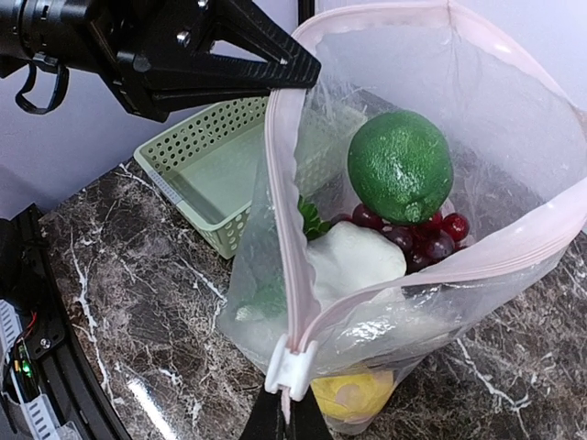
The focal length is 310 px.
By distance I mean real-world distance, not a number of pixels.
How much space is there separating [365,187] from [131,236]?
368 millimetres

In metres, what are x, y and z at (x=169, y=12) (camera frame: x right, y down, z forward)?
(-0.050, -0.089, 0.108)

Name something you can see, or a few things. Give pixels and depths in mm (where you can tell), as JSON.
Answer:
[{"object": "table", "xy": [138, 302], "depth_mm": 358}, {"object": "small slider", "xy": [292, 365], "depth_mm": 79}, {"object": "yellow lemon", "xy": [353, 396], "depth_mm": 220}, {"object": "pale green mesh basket", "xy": [206, 174]}, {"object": "zip-top bag", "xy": [431, 313]}, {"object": "round green fruit", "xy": [400, 166], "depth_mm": 164}]

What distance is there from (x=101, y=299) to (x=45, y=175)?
0.29m

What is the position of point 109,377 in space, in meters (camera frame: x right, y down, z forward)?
(-0.205, 0.183, 0.297)

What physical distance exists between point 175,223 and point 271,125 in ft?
1.14

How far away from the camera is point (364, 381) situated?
223mm

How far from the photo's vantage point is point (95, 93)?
452mm

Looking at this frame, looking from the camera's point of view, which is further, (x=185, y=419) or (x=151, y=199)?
(x=151, y=199)

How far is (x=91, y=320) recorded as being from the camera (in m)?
0.34

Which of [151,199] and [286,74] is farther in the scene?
[151,199]

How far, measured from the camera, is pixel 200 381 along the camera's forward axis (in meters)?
0.30

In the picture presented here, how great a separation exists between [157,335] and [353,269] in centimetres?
26.7

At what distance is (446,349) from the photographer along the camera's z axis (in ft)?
1.02

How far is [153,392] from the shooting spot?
0.952 feet

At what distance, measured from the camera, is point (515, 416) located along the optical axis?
0.25 metres

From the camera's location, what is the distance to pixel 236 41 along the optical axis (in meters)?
0.14

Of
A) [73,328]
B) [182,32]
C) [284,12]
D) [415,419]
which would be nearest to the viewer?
[182,32]
